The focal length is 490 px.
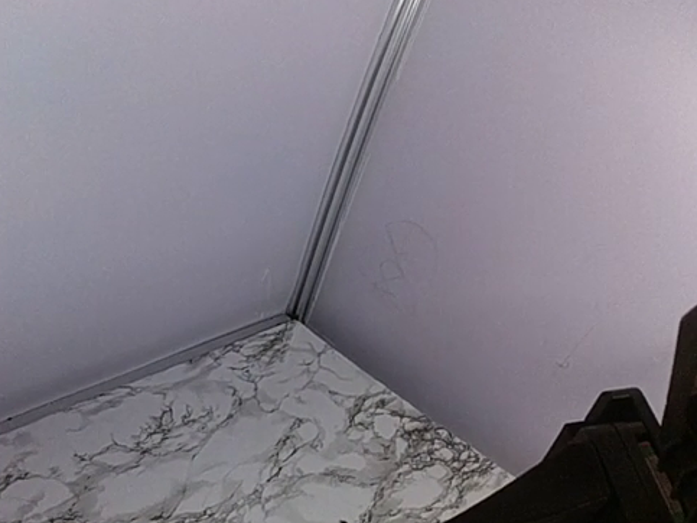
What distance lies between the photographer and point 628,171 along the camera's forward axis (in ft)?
1.817

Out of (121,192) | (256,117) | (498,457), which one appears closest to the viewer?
(121,192)

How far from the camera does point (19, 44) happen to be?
1.107ft

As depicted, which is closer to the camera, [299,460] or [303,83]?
[299,460]

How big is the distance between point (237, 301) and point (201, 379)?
15.7cm

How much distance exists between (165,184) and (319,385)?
37.2 centimetres

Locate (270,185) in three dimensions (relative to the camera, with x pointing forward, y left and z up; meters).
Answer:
(0.702, 0.114, 0.111)

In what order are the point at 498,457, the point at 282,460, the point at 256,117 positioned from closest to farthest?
1. the point at 282,460
2. the point at 256,117
3. the point at 498,457

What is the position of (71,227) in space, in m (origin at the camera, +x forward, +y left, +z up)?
(0.474, 0.301, 0.041)

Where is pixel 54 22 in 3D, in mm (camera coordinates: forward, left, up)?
(352, 267, 218)

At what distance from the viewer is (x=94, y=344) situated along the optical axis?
22.31 inches

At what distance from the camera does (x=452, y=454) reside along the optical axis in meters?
0.666

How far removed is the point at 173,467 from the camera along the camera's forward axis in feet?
1.664

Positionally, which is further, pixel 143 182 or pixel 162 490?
pixel 143 182

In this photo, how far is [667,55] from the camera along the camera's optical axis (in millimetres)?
494

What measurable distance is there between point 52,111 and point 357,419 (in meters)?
0.555

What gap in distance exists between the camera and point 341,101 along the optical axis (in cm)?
72.8

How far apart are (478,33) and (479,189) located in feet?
0.765

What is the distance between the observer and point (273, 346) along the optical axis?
2.543 ft

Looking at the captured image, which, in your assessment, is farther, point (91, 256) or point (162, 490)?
point (91, 256)

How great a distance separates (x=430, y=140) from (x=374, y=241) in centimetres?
19.2

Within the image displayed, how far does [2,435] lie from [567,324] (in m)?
0.747

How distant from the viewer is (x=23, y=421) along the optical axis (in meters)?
0.484
